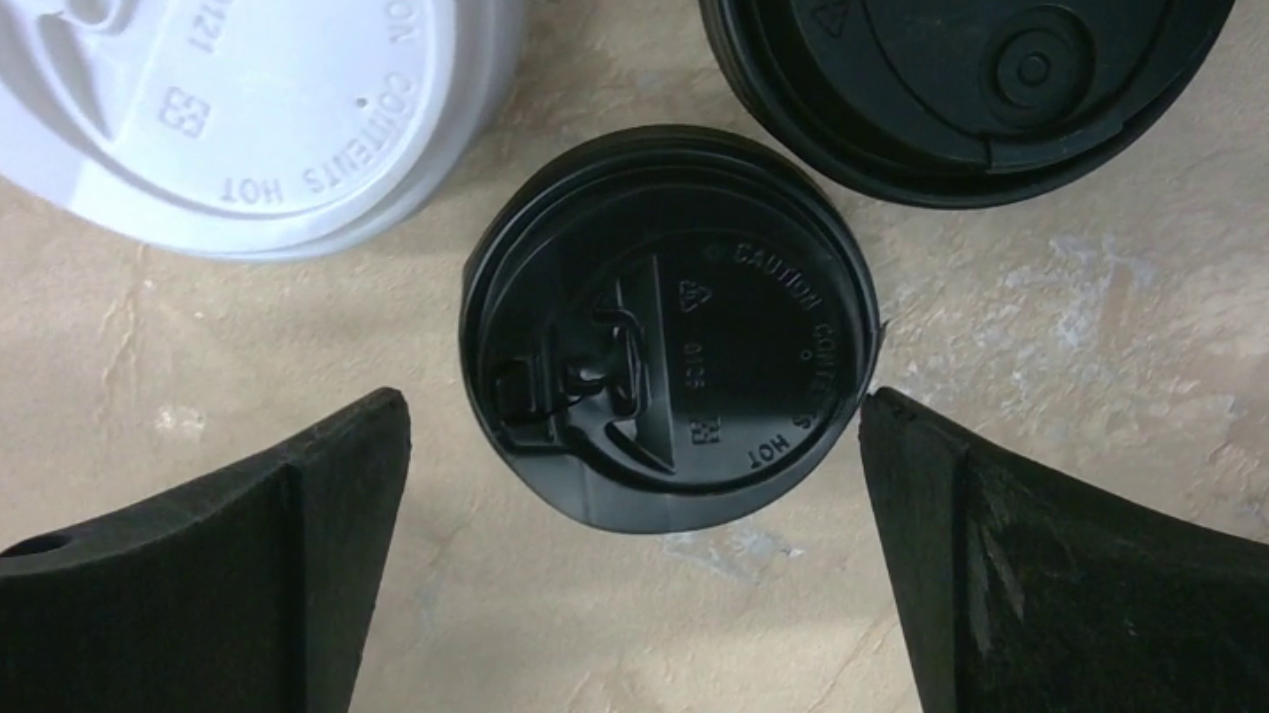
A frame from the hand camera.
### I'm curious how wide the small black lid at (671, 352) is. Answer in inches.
3.3 in

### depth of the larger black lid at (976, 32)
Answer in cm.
11.8 cm

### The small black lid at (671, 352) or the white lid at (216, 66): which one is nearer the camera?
the white lid

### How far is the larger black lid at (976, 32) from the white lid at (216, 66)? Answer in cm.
11.5 cm

